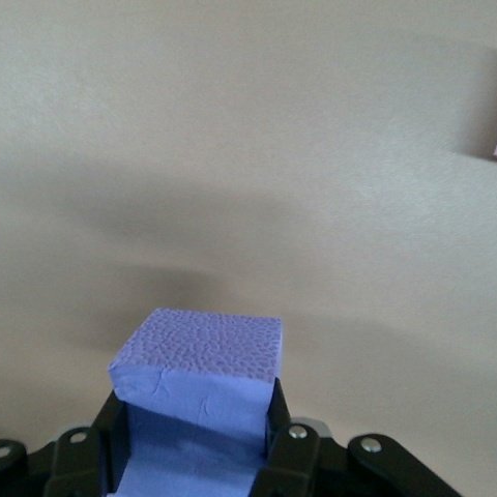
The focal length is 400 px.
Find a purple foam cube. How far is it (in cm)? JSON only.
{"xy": [203, 370], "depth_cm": 13.1}
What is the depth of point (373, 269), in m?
0.273
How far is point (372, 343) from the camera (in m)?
0.281
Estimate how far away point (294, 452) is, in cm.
10.5
